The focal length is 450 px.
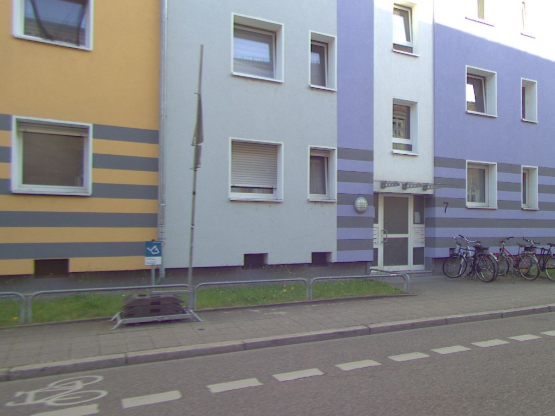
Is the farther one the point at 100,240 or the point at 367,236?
the point at 367,236

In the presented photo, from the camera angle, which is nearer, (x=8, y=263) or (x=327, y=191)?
(x=8, y=263)

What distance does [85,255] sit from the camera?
30.8 ft

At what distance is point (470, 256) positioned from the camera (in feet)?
37.6

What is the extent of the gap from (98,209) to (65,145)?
4.57ft

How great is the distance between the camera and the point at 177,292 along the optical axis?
861 cm

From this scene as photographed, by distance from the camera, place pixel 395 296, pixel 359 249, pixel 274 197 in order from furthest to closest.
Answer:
1. pixel 359 249
2. pixel 274 197
3. pixel 395 296

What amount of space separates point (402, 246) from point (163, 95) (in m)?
7.29

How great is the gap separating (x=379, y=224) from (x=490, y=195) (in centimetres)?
405

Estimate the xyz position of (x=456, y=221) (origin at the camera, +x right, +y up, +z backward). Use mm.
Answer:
(5262, -367, -12742)

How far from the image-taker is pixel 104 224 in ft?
31.2

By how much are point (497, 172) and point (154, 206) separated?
1011 cm

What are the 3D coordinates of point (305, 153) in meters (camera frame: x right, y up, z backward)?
(0.70, 1.29, -11.10)

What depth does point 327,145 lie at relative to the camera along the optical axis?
11628 millimetres

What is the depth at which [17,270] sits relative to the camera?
9108mm

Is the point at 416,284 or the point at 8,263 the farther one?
the point at 416,284

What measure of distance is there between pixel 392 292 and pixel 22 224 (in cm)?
711

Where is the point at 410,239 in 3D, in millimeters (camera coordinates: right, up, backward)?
(3873, -881, -12713)

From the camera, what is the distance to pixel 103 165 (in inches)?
375

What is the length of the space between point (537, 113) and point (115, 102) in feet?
41.8

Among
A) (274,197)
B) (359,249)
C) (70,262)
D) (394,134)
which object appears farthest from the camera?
(394,134)

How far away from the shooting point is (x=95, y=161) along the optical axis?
9.51 m

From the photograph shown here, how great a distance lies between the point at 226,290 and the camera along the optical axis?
892cm
